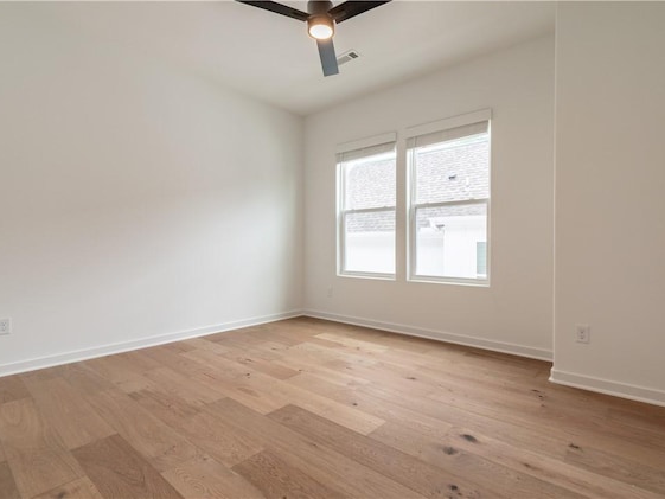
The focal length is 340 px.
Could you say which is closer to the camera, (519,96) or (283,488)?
(283,488)

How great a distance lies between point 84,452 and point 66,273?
1.80 meters

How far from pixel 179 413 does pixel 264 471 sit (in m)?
0.80

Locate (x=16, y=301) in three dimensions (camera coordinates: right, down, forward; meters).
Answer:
(-2.40, 0.40, 2.71)

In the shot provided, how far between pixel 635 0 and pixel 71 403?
4279 mm

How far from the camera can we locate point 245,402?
6.95 feet

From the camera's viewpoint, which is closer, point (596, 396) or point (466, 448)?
point (466, 448)

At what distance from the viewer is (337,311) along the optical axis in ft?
14.4

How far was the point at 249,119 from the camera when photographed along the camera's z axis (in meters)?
4.17

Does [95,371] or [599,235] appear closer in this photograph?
[599,235]

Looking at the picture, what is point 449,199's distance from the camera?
342 cm

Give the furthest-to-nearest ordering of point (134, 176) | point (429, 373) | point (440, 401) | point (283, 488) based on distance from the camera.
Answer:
point (134, 176) → point (429, 373) → point (440, 401) → point (283, 488)

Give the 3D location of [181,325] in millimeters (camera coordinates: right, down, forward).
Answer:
(-1547, 783, 3614)

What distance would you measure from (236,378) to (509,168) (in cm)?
284

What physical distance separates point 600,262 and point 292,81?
3.29m

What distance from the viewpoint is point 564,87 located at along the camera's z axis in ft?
7.56

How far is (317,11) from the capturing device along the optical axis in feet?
7.25

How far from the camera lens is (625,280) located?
6.91 ft

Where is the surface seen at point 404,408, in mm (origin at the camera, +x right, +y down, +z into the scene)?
(429, 934, 2004)

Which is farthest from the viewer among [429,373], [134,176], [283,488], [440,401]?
[134,176]

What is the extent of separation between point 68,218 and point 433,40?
11.2 feet

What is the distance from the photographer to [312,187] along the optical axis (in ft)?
15.4

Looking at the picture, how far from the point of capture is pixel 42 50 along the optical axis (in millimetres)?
2806
